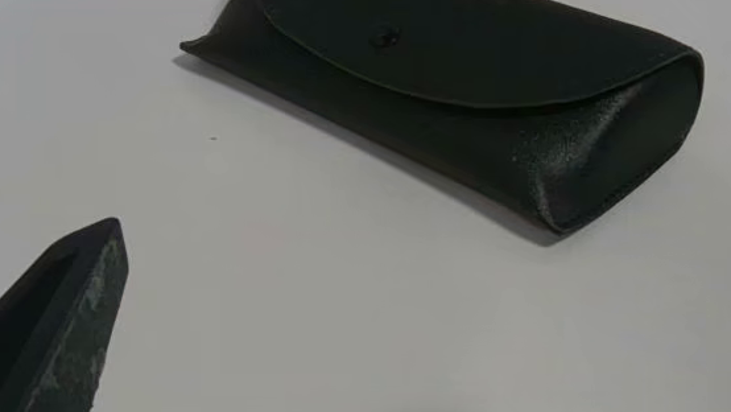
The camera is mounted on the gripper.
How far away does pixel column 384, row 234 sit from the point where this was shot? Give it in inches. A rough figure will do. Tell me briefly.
Looks like 12 in.
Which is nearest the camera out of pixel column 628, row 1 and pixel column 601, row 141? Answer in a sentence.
Pixel column 601, row 141 is closer to the camera.
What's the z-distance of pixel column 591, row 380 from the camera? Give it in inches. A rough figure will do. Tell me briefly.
About 10 in.
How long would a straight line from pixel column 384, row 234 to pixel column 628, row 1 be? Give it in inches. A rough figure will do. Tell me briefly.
About 7 in apart.
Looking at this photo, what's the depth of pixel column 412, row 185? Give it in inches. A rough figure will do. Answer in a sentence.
Pixel column 412, row 185 sits about 13 in away.
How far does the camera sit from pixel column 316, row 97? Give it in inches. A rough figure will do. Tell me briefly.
Depth: 14 in.
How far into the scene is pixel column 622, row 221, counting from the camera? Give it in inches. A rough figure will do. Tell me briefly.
12 in, roughly.
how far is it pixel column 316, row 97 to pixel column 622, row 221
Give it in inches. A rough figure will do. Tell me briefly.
About 5 in.
